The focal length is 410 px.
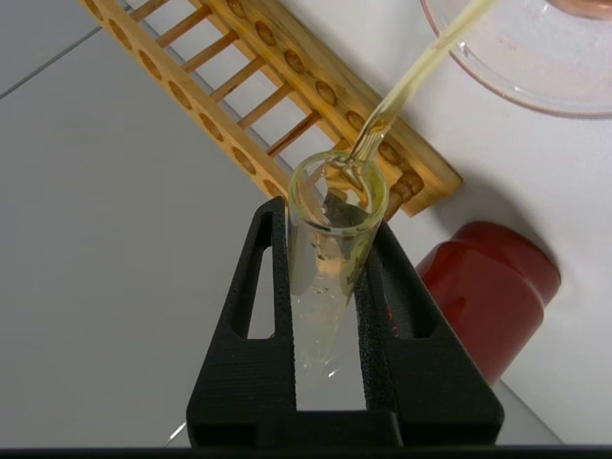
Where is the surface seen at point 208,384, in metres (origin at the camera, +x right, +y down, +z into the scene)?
(-0.018, 0.028, 0.073)

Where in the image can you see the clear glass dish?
(542,83)

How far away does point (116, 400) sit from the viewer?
0.391 m

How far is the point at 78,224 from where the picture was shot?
16.39 inches

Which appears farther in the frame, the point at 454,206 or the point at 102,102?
the point at 102,102

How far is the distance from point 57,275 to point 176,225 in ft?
0.423

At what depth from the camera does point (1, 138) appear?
420 mm

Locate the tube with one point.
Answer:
(326,255)

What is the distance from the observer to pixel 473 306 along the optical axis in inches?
9.29

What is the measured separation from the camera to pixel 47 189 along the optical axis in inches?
16.45

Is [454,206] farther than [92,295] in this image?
No

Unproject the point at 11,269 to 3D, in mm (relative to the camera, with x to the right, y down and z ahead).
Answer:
(-298, 40, 397)

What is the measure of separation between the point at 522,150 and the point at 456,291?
8.4 centimetres

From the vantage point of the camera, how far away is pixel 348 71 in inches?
10.12

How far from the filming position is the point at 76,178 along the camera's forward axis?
42.5 cm

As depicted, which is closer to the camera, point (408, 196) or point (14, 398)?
point (408, 196)

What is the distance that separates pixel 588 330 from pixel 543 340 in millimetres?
59

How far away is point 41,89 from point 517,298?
49.8cm

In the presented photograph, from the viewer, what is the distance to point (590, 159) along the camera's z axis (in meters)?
0.184
